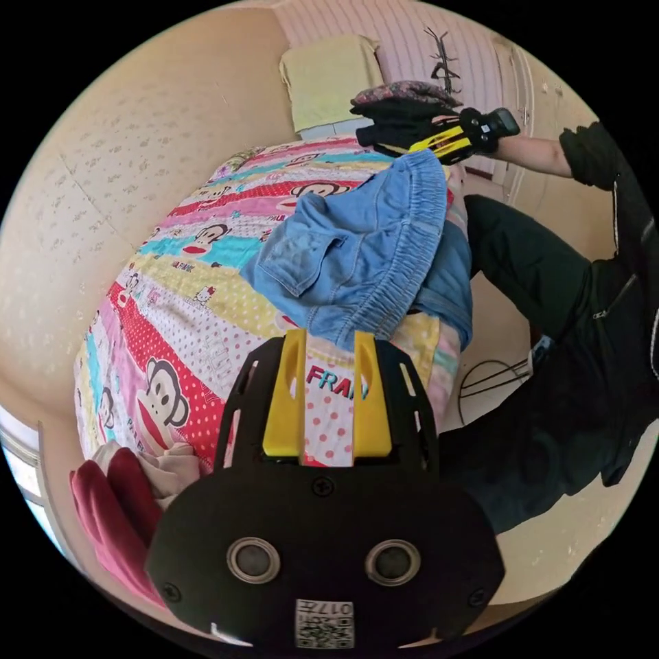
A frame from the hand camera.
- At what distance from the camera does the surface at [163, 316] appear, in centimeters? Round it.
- Approximately 45 cm
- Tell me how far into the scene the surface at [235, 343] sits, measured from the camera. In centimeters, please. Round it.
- Approximately 35 cm
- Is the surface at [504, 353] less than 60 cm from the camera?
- No
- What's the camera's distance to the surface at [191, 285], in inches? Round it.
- Approximately 19 in
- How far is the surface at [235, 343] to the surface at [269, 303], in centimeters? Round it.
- Approximately 11 cm
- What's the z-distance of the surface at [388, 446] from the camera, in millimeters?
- Approximately 62 mm
